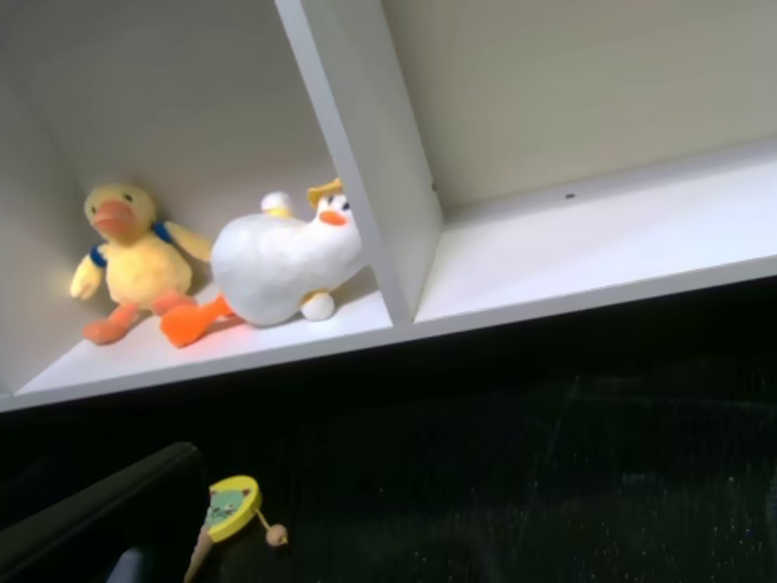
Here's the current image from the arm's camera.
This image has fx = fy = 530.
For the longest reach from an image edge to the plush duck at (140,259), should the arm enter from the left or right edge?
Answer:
right
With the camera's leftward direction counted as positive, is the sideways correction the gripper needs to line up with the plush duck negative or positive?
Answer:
positive
